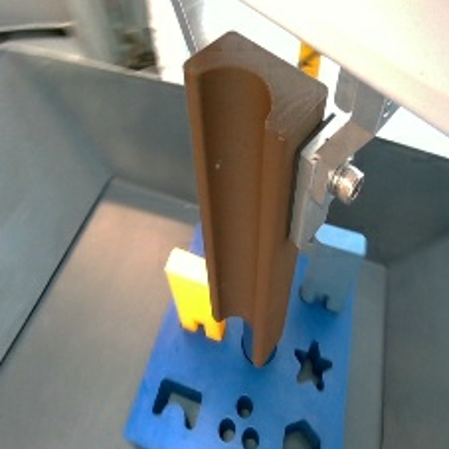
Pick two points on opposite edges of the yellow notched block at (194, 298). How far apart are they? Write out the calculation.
Physical size ≈ 10.7 cm
Edge pixels: (179, 249), (207, 338)
Size in the image = sqrt((207 - 179)^2 + (338 - 249)^2) = 93 px
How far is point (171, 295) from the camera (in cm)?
45.9
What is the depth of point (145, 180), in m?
0.544
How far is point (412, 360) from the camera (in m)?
0.384
